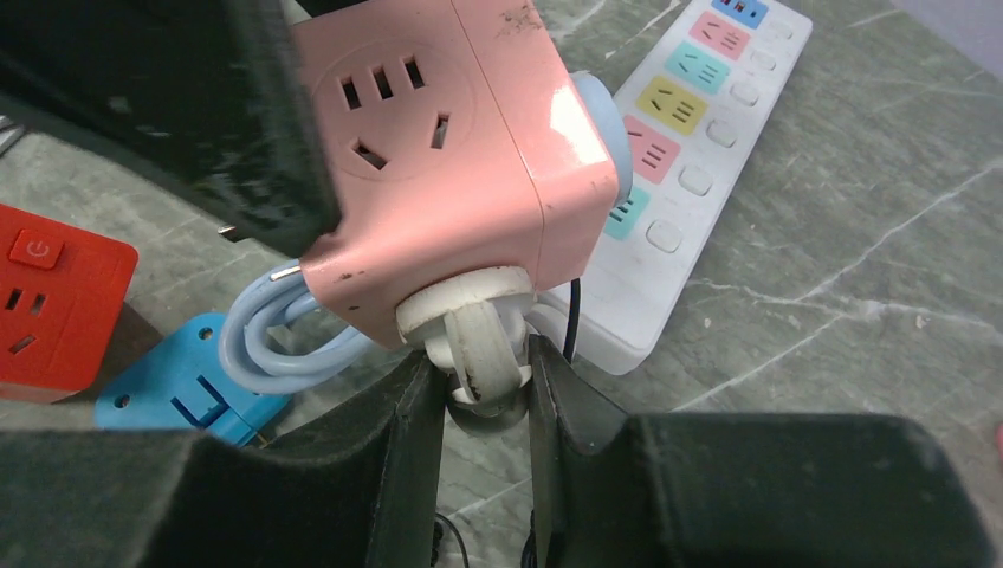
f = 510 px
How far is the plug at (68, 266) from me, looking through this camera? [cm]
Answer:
about 18.7 cm
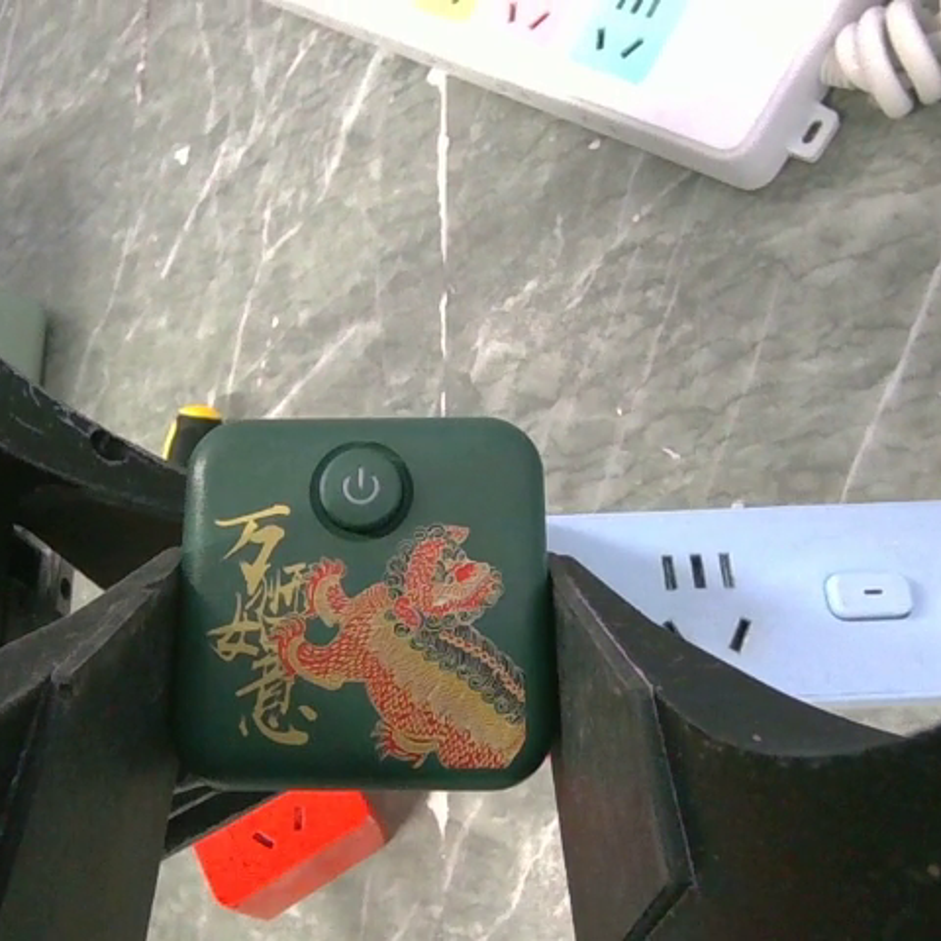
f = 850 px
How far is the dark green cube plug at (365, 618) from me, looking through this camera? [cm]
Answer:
about 12.6 cm
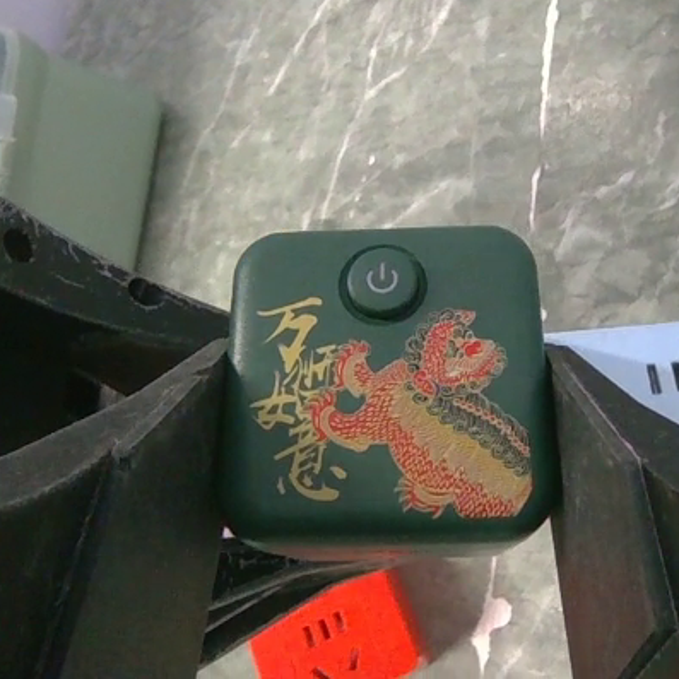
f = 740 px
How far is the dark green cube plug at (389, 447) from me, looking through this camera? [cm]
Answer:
about 12.3 cm
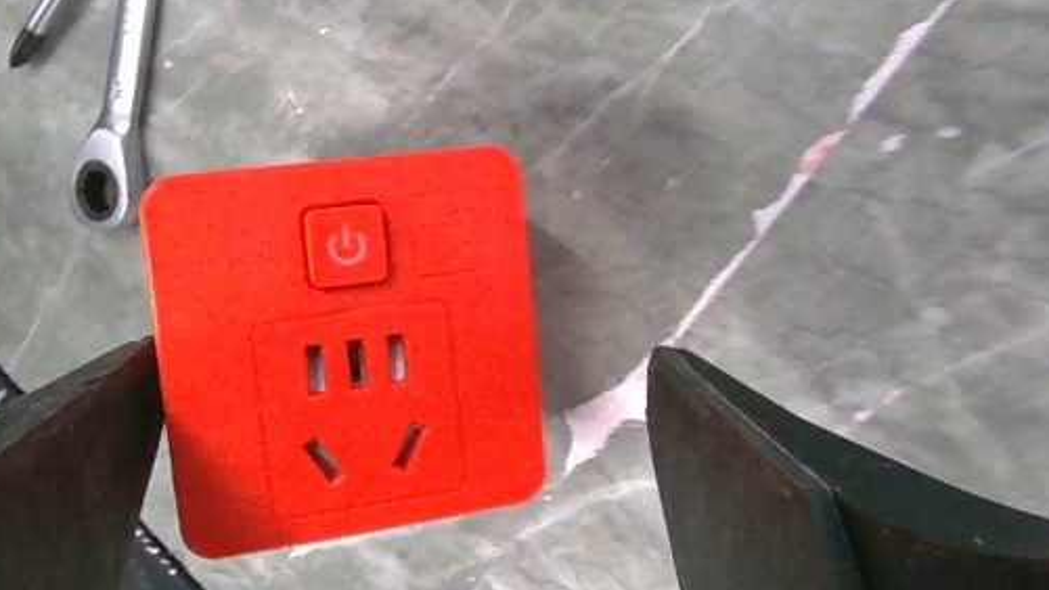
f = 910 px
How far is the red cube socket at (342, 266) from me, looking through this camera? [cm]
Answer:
about 13.8 cm
